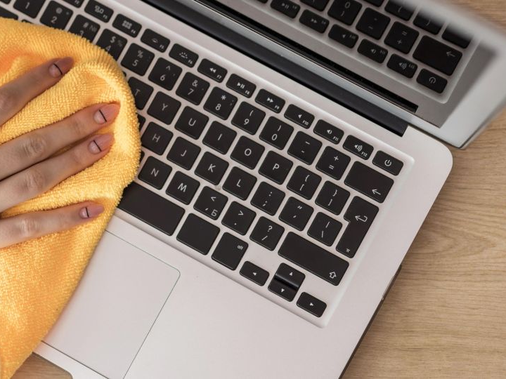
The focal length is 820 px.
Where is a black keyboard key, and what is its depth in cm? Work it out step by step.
Position in the image: (313, 258)
Opposite edges: (282, 242), (343, 274)
Apparent size = √((343 - 282)² + (274 - 242)²) = 69 px
Actual size ≈ 4.1 cm
Depth = focal length × actual size / apparent size = 820 × 4.1 / 69 = 48.7 cm
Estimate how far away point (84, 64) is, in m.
0.484
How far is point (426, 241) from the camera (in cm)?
52.3
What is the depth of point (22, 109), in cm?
49.1
